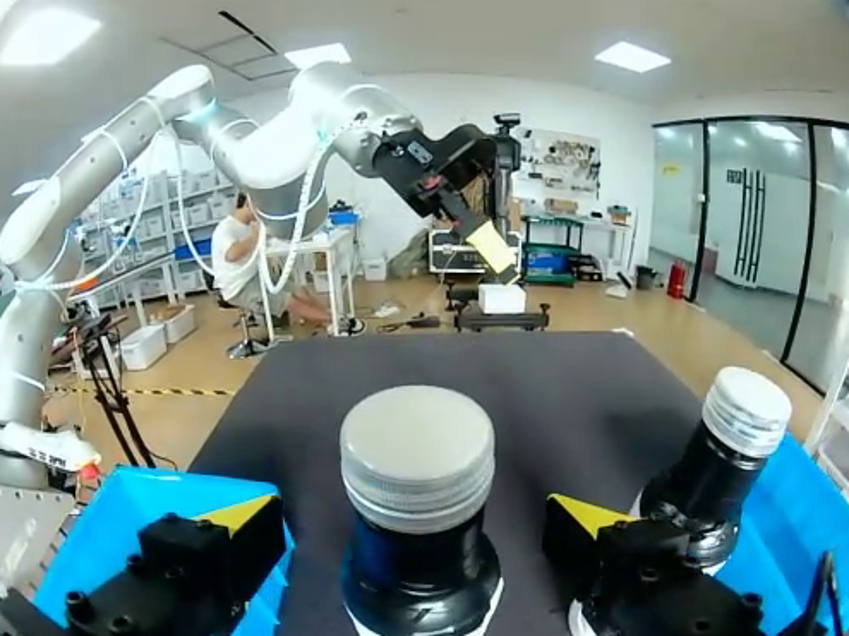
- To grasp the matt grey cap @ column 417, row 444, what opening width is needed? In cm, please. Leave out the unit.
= 3.6
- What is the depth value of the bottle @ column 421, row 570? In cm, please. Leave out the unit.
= 9.2
